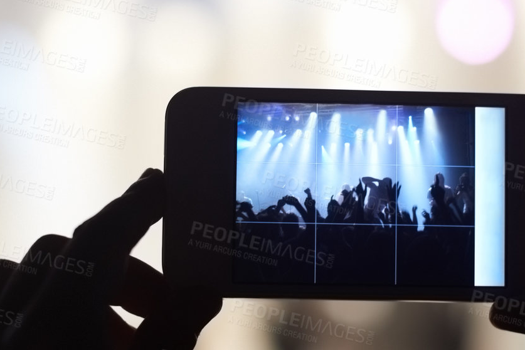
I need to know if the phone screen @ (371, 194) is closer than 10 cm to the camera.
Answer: no
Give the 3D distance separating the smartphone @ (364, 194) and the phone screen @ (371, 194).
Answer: The segment joining the smartphone @ (364, 194) and the phone screen @ (371, 194) has a length of 2 mm.
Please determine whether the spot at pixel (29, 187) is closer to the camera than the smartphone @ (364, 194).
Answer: no
